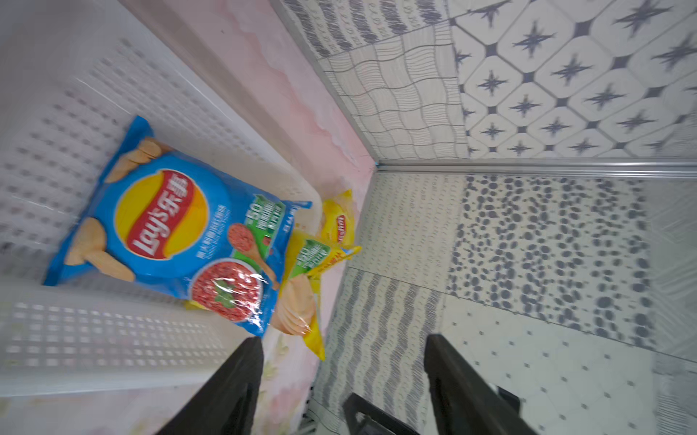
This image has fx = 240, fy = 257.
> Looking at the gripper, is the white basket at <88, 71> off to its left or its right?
left
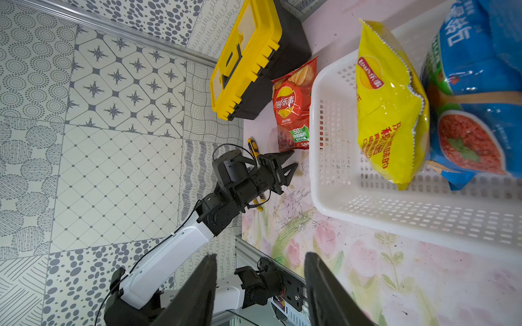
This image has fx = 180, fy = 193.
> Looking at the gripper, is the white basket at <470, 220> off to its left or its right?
right
